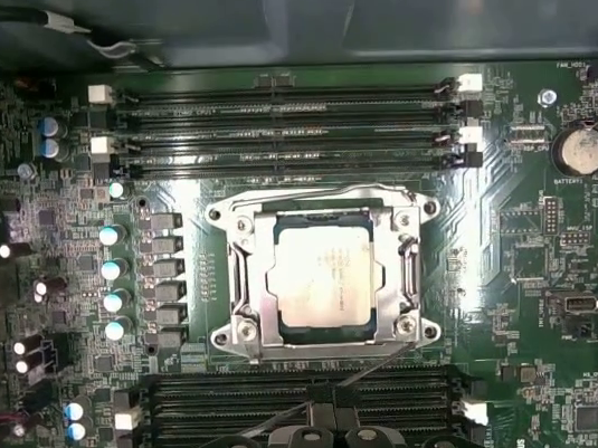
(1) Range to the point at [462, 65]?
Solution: The camera is 19.3 centimeters from the point at [462, 65].
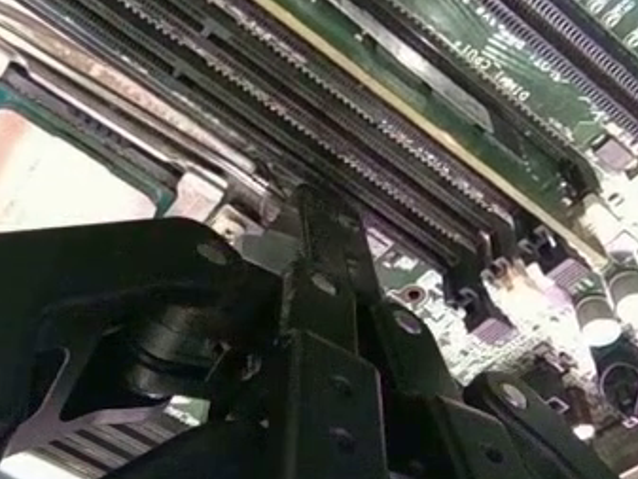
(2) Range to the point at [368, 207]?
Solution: The camera is 16.2 centimeters from the point at [368, 207].
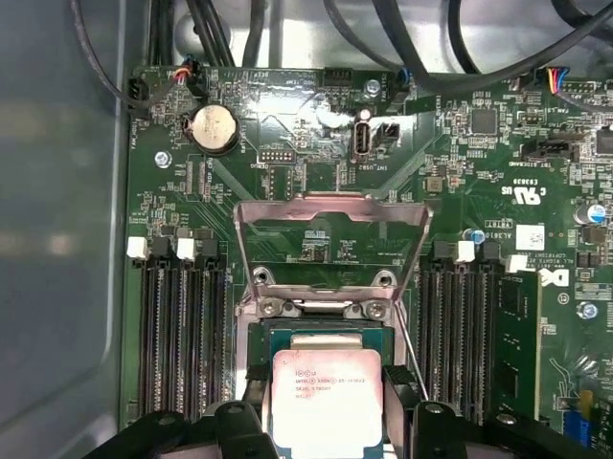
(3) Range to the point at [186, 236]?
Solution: The camera is 17.2 centimeters from the point at [186, 236].
